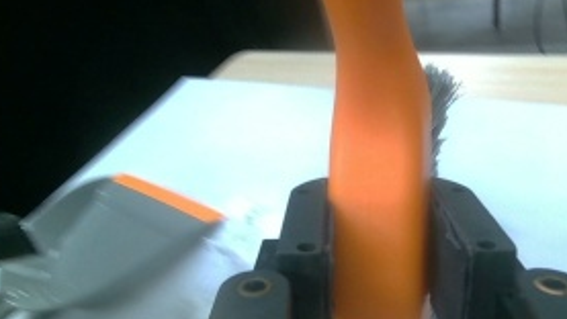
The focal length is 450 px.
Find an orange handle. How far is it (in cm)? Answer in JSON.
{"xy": [379, 240], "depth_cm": 8.6}
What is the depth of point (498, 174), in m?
0.316
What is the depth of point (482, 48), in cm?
161.9
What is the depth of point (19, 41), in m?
0.956
